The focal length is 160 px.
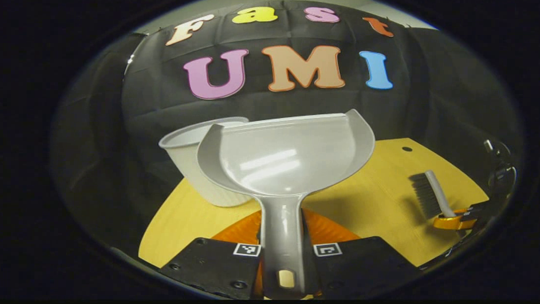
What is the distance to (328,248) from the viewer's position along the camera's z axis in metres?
0.064

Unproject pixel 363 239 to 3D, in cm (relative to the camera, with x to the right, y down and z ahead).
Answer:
(5.2, 5.9, 6.5)

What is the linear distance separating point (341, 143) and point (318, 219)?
0.111 m

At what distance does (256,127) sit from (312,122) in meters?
0.078

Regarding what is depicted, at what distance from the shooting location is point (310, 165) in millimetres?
177

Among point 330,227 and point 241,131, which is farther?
point 241,131

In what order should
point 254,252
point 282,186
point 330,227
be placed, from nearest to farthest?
1. point 254,252
2. point 330,227
3. point 282,186

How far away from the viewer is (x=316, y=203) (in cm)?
40.1

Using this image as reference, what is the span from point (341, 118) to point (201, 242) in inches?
8.55

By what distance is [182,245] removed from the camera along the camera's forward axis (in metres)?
0.282

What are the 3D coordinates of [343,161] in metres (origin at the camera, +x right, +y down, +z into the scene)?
(0.084, 0.012, 0.164)

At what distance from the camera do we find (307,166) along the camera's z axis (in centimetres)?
17.7

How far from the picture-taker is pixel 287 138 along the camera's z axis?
20.0 cm

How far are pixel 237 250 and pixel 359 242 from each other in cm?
6.9

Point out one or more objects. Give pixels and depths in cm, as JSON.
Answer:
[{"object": "grey dustpan", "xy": [287, 156], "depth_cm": 19.0}]

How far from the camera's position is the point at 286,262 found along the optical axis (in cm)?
7.9

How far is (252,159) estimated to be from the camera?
7.68 inches

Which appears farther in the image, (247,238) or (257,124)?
(257,124)
